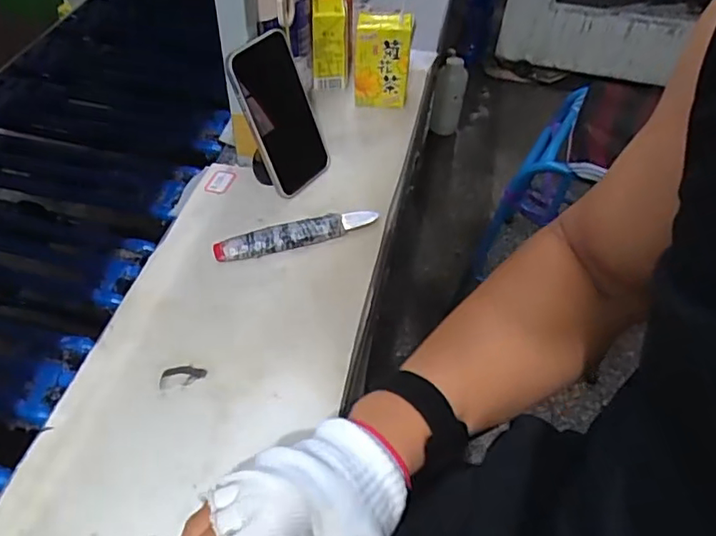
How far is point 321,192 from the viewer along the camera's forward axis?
0.622 metres

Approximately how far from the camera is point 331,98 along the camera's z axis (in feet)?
2.432

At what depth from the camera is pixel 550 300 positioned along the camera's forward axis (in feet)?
1.360

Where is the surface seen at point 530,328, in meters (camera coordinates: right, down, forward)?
(0.117, 0.041, 0.412)

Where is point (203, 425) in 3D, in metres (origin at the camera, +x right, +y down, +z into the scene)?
(-0.122, 0.123, 0.446)

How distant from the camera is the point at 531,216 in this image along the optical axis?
1.118 meters

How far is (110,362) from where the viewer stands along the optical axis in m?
0.477

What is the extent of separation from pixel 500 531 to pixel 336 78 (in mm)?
544

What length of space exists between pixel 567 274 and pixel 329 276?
216mm

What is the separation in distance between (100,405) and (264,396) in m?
0.133

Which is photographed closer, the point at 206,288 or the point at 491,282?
the point at 491,282

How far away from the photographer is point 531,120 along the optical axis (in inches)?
76.15

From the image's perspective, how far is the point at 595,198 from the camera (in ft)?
1.373

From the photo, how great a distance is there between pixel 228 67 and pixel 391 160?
8.70 inches

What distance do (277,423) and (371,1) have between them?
2.525 feet

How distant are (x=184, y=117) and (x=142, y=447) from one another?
0.550 metres

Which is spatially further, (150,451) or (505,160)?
(505,160)

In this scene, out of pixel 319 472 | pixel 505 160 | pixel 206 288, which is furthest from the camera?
pixel 505 160

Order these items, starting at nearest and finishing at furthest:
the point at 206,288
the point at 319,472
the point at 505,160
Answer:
the point at 319,472 < the point at 206,288 < the point at 505,160

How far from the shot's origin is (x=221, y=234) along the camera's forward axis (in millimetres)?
571

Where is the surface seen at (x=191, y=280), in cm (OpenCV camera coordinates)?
(-16.2, 1.2, 53.9)

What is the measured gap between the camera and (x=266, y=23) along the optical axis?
56.7 cm

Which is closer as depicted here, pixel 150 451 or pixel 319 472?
pixel 319 472
